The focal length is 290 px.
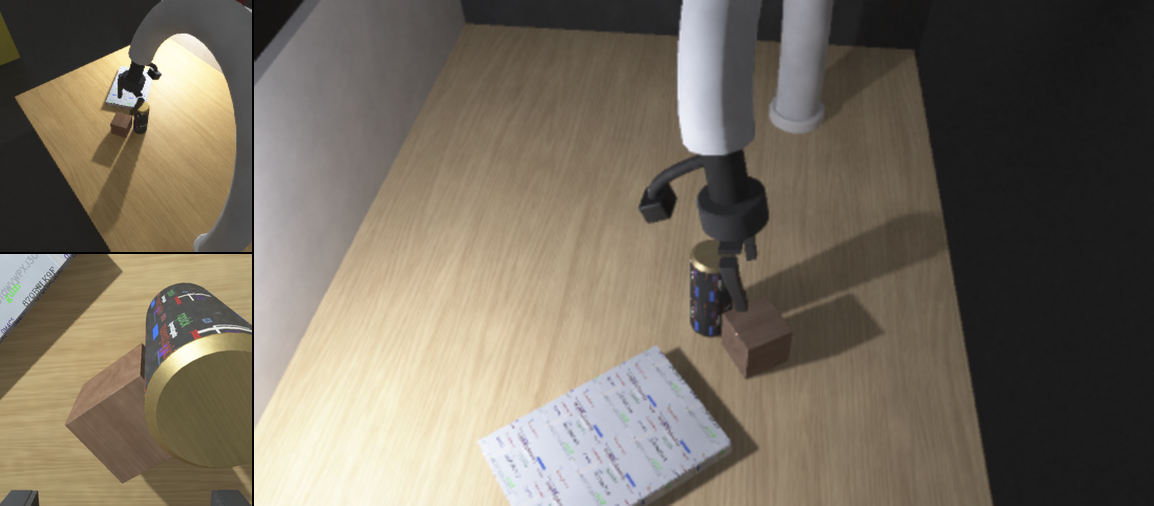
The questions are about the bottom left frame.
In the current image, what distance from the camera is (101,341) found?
22.8cm

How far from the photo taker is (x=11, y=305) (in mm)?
199

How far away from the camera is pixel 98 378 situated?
0.746ft

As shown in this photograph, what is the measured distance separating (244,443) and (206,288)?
138mm

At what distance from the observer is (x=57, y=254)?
183 millimetres

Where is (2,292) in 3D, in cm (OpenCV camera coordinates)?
(-8.4, -5.9, 19.6)

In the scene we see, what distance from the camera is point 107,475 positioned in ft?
0.94

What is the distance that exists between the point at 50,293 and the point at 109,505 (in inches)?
8.69

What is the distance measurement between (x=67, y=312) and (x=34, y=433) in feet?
0.40

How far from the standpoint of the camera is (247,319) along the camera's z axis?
0.700 ft

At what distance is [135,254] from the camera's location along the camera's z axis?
0.20 meters

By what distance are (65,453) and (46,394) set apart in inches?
2.56

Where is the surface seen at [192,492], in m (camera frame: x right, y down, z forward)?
(0.066, 0.113, 0.289)

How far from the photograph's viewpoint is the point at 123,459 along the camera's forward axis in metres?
0.20

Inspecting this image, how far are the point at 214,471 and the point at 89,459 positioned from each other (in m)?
0.12

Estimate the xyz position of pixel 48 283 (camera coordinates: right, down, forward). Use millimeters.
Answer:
(-57, -70, 211)

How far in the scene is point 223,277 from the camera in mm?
202
